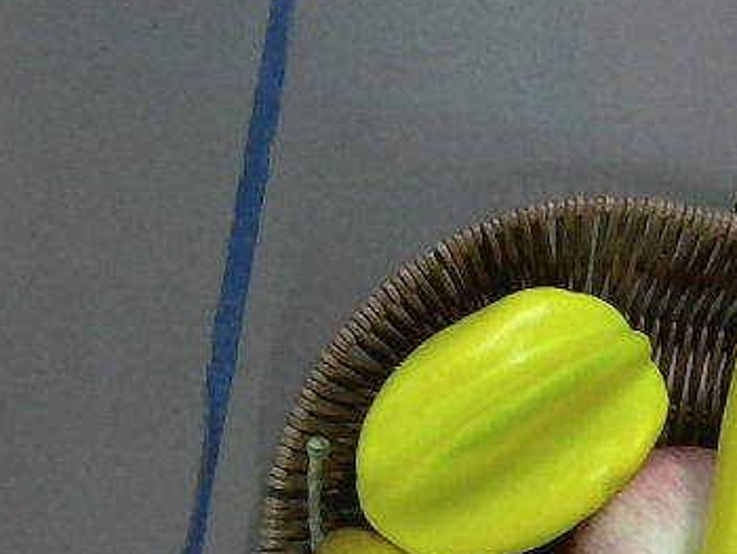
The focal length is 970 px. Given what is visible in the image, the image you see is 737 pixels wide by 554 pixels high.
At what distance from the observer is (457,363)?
298 millimetres

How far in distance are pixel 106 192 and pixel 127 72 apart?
45 mm

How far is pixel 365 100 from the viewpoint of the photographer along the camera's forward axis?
1.181 ft

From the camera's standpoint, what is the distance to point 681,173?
362 millimetres

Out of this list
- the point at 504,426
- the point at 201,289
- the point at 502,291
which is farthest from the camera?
the point at 201,289

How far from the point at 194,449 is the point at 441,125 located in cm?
14.8

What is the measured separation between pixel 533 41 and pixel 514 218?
0.088m

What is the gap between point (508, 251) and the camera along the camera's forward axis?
0.319 meters

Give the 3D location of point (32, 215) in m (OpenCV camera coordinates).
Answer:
(-0.121, -0.022, 0.353)

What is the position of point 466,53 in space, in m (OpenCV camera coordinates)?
(0.037, -0.083, 0.363)

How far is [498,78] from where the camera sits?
0.362 m

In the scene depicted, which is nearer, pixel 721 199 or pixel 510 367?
pixel 510 367

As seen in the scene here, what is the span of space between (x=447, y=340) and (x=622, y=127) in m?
0.118

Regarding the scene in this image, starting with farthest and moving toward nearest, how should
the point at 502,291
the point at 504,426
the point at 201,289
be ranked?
the point at 201,289 → the point at 502,291 → the point at 504,426

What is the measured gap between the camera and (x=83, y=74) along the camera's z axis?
357 millimetres

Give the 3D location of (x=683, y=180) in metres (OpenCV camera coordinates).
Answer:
(0.118, -0.036, 0.362)

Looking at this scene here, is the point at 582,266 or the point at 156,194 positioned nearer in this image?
the point at 582,266

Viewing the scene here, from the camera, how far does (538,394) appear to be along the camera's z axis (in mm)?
282

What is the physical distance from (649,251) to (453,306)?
6.8 cm

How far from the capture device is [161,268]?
35.4 cm

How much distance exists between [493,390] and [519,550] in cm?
4.8

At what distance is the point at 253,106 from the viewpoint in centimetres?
35.8

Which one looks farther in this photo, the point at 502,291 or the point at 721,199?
the point at 721,199
